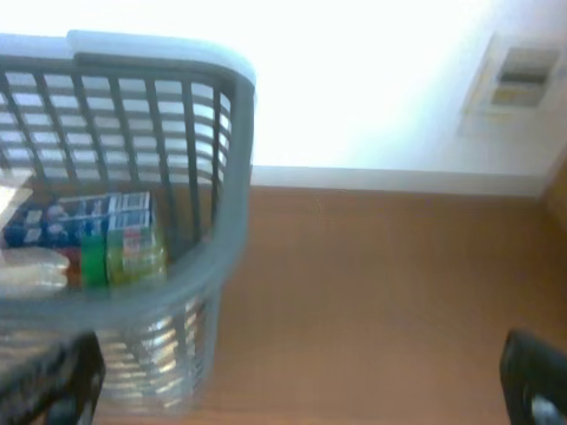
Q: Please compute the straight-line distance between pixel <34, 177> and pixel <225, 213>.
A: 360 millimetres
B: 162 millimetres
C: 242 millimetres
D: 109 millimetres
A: A
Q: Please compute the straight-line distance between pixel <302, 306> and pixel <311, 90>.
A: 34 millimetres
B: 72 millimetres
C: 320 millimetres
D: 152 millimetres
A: C
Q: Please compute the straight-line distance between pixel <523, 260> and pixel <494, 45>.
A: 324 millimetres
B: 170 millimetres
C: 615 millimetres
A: A
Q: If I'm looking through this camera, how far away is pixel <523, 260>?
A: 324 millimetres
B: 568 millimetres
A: B
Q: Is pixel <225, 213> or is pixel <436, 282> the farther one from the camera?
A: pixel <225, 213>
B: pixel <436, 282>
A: B
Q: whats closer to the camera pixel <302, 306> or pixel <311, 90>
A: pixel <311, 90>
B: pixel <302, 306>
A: B
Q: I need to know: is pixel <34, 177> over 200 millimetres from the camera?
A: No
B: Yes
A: B
